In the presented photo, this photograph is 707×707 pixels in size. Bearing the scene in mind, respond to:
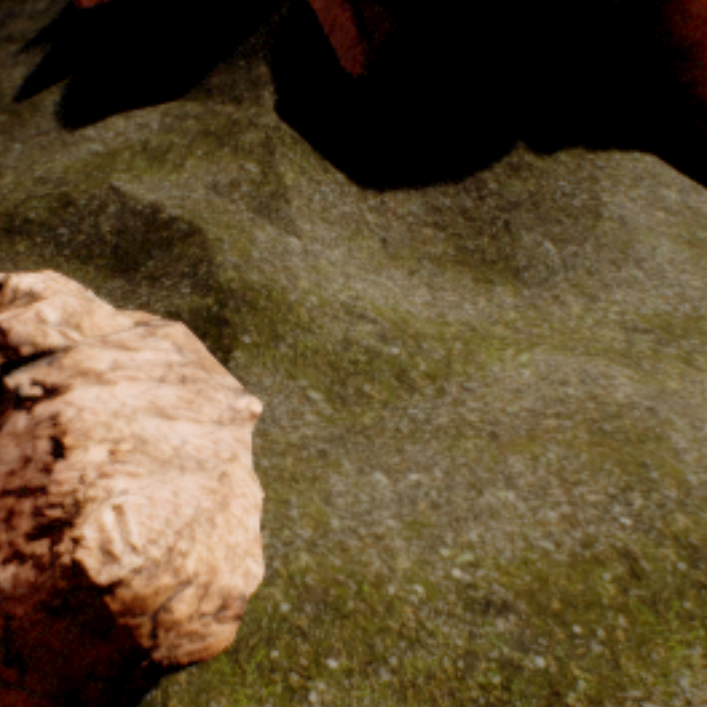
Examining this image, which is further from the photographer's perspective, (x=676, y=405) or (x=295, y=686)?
(x=676, y=405)

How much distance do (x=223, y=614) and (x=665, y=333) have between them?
19.6 feet

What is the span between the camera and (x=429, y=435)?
7.39 m

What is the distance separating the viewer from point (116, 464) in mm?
5902

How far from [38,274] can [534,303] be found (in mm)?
5274

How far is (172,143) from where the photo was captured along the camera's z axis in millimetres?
10369

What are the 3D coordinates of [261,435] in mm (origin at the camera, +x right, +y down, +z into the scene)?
(-791, 686, 7092)

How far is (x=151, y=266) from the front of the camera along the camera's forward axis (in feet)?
28.8

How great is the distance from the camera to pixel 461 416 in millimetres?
7667

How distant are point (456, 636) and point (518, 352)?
130 inches

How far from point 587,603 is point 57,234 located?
656cm

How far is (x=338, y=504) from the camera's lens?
6.54 m

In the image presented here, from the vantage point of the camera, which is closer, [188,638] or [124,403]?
[188,638]

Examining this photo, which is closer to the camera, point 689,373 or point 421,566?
point 421,566

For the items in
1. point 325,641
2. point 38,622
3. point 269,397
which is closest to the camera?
point 38,622

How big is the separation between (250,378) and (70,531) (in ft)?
8.59

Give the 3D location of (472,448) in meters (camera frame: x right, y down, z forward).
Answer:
(0.97, 0.80, 7.25)

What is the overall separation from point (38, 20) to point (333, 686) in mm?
13311

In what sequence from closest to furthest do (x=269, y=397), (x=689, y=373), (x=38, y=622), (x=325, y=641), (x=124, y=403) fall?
(x=38, y=622) → (x=325, y=641) → (x=124, y=403) → (x=269, y=397) → (x=689, y=373)

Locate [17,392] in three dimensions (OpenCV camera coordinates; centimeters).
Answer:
(-282, 33, 696)

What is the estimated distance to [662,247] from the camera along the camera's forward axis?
10.5 m

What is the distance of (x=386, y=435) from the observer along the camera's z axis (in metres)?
7.37

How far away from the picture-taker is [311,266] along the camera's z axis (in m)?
8.88
